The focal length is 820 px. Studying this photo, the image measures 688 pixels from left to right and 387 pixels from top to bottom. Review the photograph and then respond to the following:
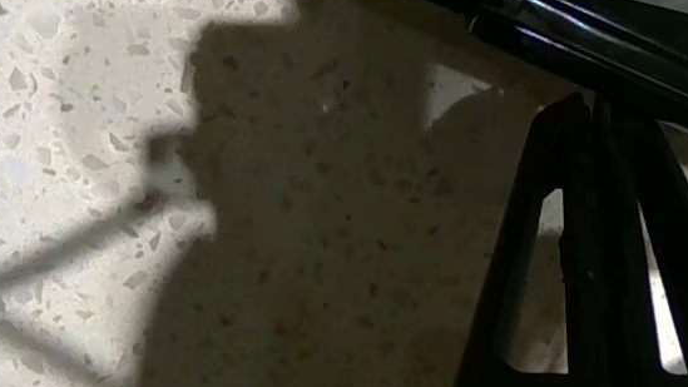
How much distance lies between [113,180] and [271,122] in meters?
0.04

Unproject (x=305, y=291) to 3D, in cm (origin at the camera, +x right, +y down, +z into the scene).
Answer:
(-0.8, 2.2, 18.9)

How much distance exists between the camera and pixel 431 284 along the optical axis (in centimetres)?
18.5

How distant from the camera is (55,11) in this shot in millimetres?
177

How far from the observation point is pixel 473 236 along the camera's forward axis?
180mm

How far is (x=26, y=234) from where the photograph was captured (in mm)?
194

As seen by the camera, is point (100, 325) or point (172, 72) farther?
point (100, 325)

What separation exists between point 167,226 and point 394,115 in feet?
0.18

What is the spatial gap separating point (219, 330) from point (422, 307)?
0.05 m

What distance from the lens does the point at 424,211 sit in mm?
179

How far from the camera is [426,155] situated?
0.17 metres

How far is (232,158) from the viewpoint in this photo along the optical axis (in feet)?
0.60

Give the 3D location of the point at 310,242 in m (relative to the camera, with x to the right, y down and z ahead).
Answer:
(-0.007, 0.011, 0.185)

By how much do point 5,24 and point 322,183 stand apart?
6.9 cm

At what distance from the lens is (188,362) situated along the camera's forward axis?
199 mm

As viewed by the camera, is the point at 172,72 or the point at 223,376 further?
the point at 223,376

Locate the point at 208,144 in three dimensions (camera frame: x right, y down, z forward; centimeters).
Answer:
(-2.7, -1.0, 18.1)

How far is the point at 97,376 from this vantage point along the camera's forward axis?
204 millimetres

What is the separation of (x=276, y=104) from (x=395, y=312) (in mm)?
53

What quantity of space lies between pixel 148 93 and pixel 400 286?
67 millimetres
